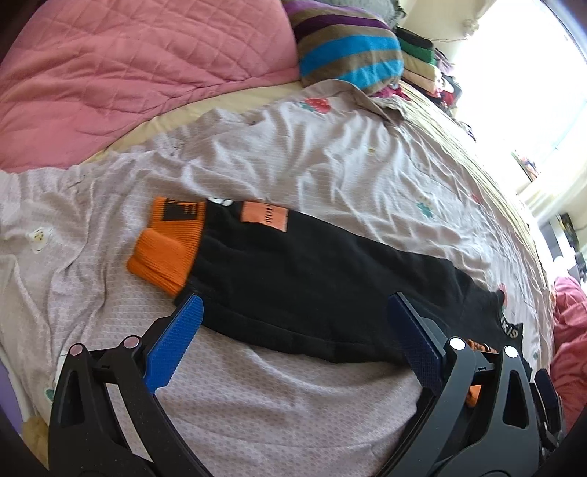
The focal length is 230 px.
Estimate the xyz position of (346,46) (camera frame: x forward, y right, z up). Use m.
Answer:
(0.396, 0.130, 0.455)

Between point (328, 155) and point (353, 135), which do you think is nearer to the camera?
point (328, 155)

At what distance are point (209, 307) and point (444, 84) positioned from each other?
2155mm

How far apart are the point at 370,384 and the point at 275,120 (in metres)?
0.334

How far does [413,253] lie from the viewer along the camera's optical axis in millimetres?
246

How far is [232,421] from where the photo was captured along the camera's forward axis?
0.349 feet

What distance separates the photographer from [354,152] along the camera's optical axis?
323mm

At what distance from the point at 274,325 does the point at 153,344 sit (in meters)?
0.100

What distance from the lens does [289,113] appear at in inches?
12.54

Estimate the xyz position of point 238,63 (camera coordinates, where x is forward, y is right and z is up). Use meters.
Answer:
(0.320, -0.100, 0.315)

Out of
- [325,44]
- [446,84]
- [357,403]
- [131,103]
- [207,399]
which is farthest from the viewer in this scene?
[446,84]

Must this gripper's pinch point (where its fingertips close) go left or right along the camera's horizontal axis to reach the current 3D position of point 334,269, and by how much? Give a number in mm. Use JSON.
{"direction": "right", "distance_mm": 38}

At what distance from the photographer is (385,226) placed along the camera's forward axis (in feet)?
0.872

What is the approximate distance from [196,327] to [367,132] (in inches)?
16.27

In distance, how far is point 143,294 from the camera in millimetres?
133

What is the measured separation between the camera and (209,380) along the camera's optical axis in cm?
11.8

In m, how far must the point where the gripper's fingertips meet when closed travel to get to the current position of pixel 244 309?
0.045

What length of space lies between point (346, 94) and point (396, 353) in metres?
0.499

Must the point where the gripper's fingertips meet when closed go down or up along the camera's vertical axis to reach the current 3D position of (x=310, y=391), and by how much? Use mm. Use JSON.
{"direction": "down", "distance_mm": 75}

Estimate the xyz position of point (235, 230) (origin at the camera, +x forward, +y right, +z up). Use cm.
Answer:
(18.4, -4.7, 0.3)

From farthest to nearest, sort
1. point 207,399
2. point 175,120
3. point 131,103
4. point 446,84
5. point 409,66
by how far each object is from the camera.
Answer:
point 446,84 → point 409,66 → point 175,120 → point 131,103 → point 207,399

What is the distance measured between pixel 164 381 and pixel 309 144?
30.2cm

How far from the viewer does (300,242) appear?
7.94 inches

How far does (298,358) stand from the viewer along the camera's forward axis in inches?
5.87

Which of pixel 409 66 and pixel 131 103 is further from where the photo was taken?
pixel 409 66

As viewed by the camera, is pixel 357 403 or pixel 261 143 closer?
pixel 357 403

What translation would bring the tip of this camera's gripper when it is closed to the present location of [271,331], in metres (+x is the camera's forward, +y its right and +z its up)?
(0.019, -0.015, -0.034)
